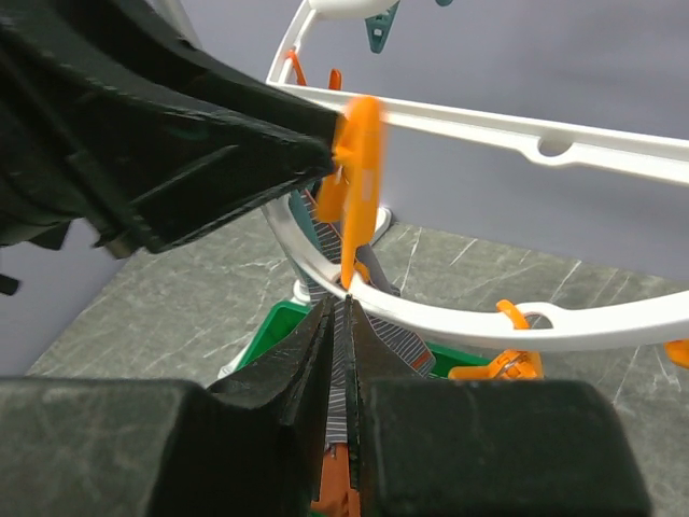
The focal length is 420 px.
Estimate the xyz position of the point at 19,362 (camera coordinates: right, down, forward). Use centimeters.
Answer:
(-57.3, 18.3, 72.0)

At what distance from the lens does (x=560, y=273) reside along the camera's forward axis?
1.951 feet

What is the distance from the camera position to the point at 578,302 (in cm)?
56.1

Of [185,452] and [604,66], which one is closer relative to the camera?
[185,452]

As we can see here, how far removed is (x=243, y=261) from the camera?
762 millimetres

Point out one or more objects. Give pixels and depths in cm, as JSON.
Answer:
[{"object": "orange plastic clothespin", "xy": [361, 172], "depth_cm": 16.4}]

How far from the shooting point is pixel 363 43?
1.691 ft

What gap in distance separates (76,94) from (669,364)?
0.60m

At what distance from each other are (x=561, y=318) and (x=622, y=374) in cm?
46.6

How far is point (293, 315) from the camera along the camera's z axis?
586mm

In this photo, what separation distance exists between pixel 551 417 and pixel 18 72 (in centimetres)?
18.0

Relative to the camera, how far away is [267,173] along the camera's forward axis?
16.3 cm

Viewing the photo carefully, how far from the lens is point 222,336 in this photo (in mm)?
669

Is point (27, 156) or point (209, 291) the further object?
point (209, 291)

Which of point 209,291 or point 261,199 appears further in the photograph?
point 209,291

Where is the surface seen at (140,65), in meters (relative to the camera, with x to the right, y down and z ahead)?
(-0.088, -0.079, 0.174)

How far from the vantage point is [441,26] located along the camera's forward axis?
45.7 centimetres

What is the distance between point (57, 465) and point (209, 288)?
2.456 feet
